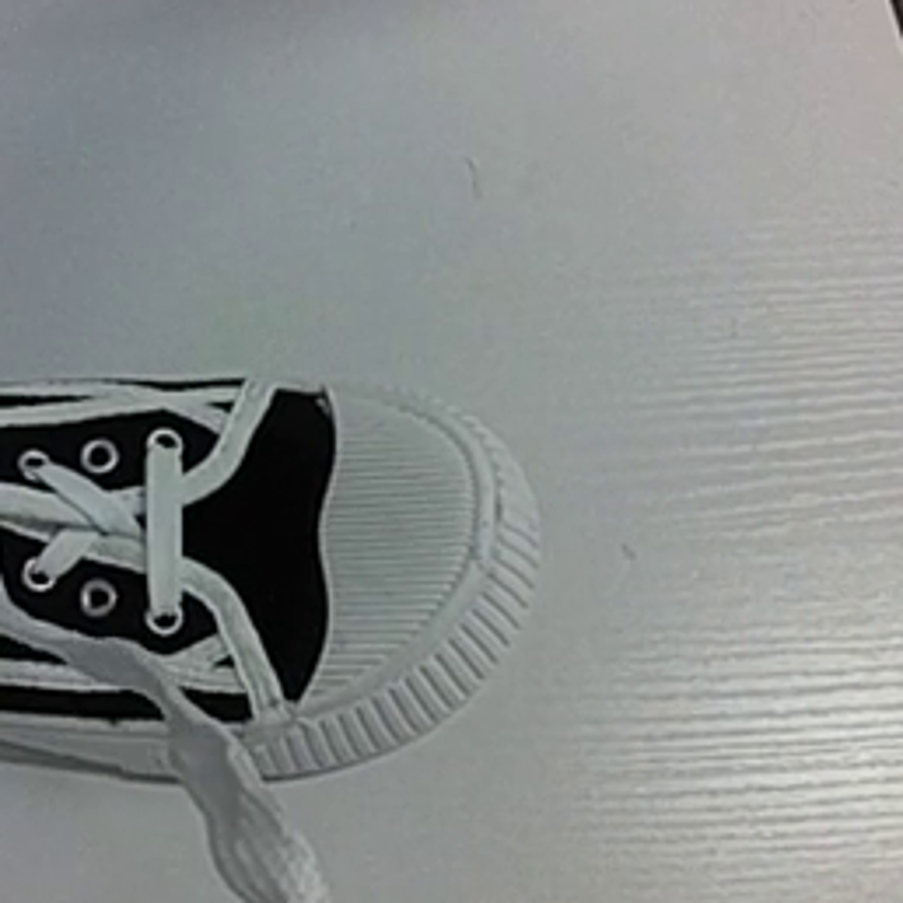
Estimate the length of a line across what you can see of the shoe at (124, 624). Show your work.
Actual span: about 9.6 cm
Edges: (124, 383), (124, 771)
Apparent span = 771 - 383 = 388 px
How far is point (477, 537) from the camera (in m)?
0.266
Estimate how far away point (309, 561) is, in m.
0.268
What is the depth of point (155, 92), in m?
0.386
